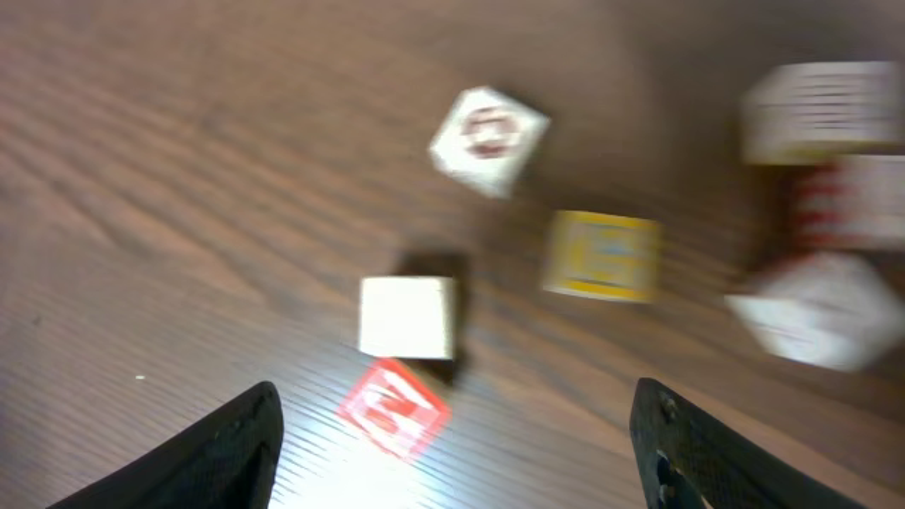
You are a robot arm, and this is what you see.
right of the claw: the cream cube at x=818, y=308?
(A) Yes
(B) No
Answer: A
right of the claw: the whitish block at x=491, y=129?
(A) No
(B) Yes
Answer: B
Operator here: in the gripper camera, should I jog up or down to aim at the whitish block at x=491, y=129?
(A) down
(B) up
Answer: B
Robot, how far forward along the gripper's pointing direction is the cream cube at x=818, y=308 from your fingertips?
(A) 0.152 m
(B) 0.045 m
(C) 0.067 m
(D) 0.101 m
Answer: C
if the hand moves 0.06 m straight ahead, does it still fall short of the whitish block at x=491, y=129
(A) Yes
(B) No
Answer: A
